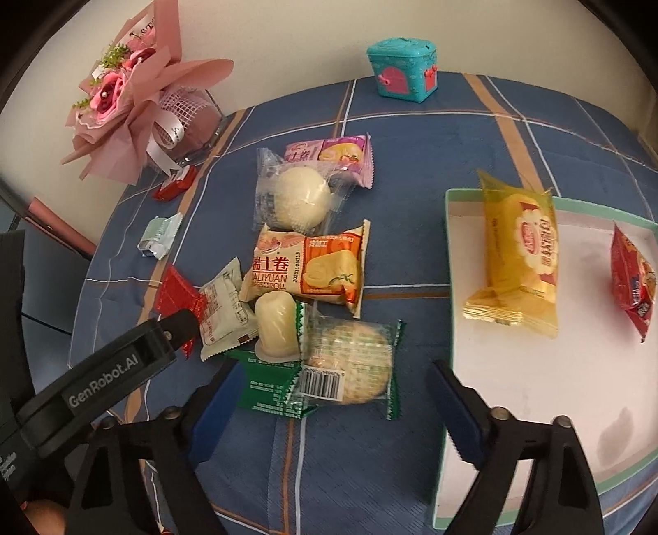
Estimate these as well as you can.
what is distance of the spot at (362, 408) to the camera
(Unit: metres) Tell me briefly.

0.157 metres or so.

What's the camera depth reading for the spot at (453, 180) (metres)? Tell me briefly.

Approximately 0.197 metres.

How far away does the spot at (221, 299) sit from the point where this was shot (metres)? Answer in a sentence.

It's about 0.203 metres away.

